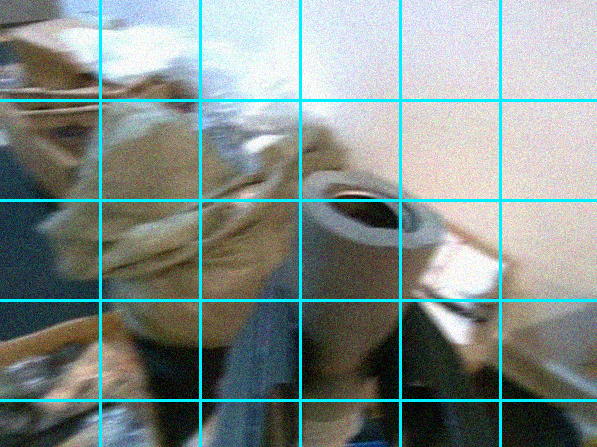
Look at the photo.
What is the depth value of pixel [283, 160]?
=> about 0.735 m
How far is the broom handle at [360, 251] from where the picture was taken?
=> about 0.058 m
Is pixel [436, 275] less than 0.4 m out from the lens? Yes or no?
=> no
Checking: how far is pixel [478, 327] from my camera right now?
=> about 0.709 m
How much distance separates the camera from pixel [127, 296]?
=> about 0.786 m
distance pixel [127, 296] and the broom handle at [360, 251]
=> about 0.831 m
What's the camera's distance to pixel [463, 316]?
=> about 0.732 m
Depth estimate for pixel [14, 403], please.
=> about 0.644 m
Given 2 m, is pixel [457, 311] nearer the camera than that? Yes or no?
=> yes
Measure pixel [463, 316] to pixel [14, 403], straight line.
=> about 0.822 m
